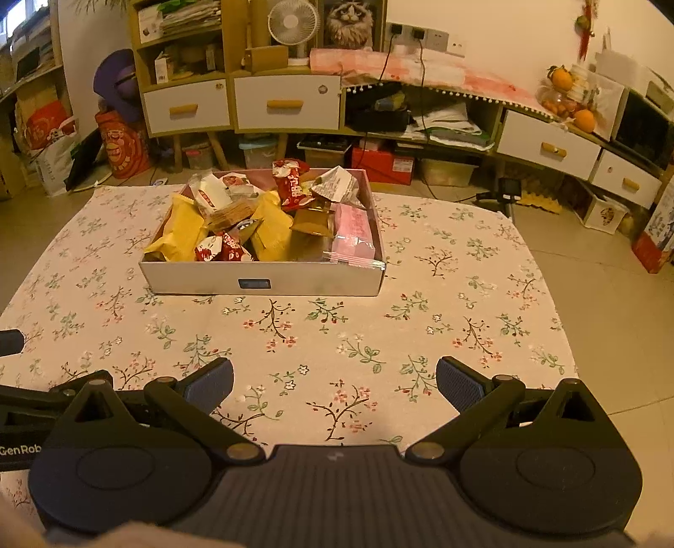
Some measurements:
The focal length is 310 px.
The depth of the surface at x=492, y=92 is 806 millimetres.
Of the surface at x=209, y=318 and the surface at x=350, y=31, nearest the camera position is the surface at x=209, y=318.
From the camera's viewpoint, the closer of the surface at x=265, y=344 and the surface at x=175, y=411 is the surface at x=175, y=411.
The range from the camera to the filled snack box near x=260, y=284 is 304 millimetres.
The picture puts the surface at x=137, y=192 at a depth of 472 millimetres.
